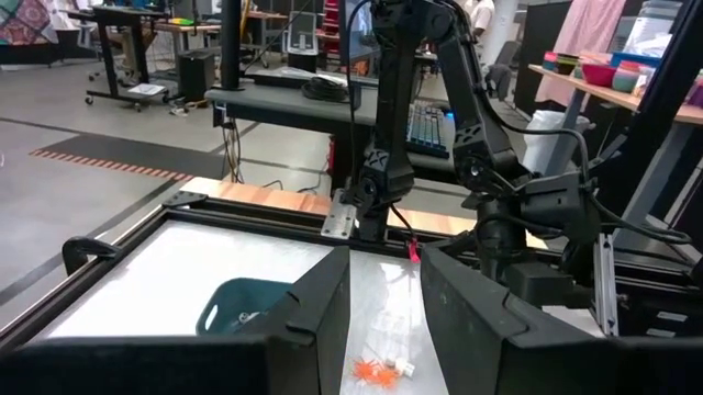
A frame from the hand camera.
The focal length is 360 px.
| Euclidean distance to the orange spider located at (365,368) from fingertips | 353 mm |
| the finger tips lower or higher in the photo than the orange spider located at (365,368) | higher |
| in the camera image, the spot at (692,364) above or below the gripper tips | below |
